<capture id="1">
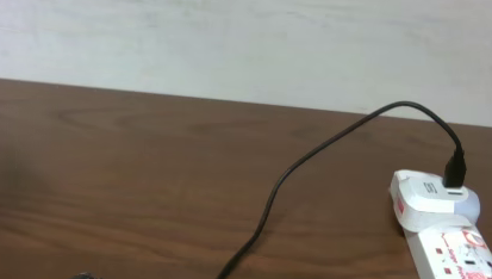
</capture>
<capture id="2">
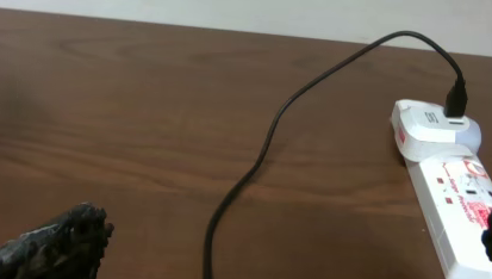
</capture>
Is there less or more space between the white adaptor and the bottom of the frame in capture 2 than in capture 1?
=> More.
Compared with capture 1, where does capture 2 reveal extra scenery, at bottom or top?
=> Bottom.
